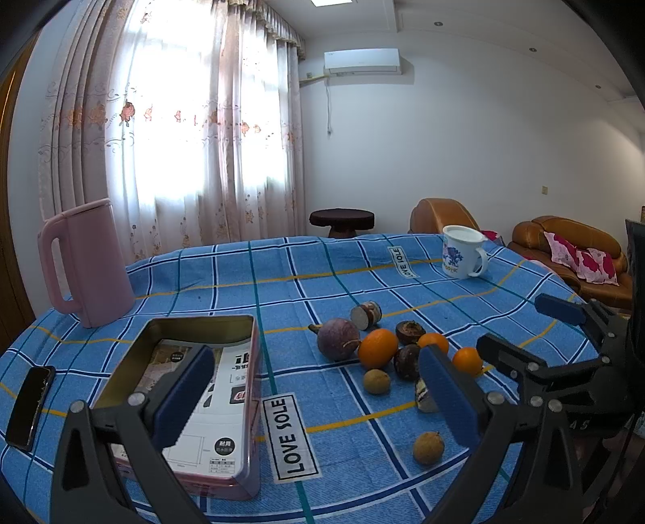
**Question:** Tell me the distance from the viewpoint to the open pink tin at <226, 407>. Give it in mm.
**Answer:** 205 mm, roughly.

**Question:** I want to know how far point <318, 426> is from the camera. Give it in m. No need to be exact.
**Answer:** I'd say 0.19 m.

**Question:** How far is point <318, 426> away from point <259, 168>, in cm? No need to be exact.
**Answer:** About 199 cm.

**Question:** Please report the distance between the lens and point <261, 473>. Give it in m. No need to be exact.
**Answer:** Depth: 0.15 m.

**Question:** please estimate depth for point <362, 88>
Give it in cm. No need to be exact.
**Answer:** Somewhere near 204 cm.

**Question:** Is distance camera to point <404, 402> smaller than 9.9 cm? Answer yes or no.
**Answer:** No

